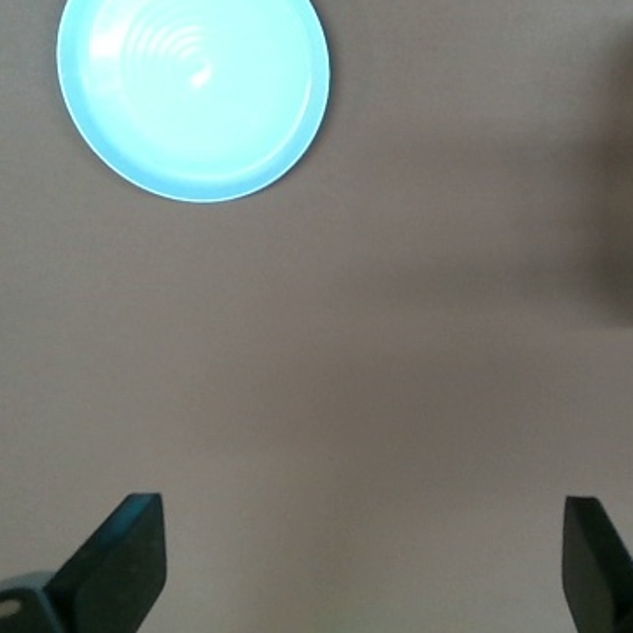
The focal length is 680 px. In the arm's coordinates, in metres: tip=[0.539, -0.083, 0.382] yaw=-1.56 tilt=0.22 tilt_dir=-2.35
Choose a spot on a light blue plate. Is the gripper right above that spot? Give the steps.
Light blue plate: pixel (196, 65)
Going straight down, the gripper lands at: (317, 242)
Offset right in the image: about -0.081 m
Offset up in the image: about 0.134 m
Image right, in the arm's axes = (cos(yaw), sin(yaw)) = (cos(-1.56), sin(-1.56)) = (0.011, -1.000)
Image up, in the arm's axes = (-sin(yaw), cos(yaw)) = (1.000, 0.011)
Move = offset right * image right + offset up * image up = -0.081 * (0.011, -1.000) + 0.134 * (1.000, 0.011) = (0.133, 0.082) m
Goal = tip + move = (0.539, -0.083) + (0.133, 0.082) = (0.672, -0.001) m
Distance to move = sqrt(0.133^2 + 0.082^2) = 0.156 m
Lined up (within 0.02 m)? 0.156 >= 0.02, so no
